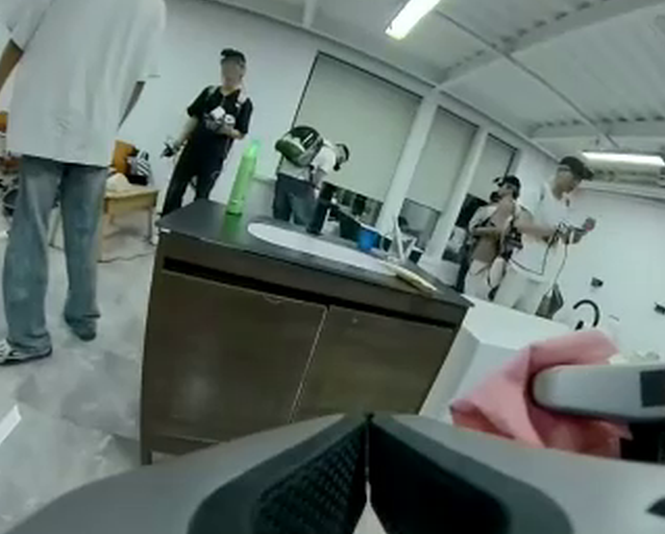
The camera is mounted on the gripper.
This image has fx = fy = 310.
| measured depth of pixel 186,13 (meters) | 3.2 |
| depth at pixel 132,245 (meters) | 2.4 |
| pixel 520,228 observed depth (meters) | 1.9 |
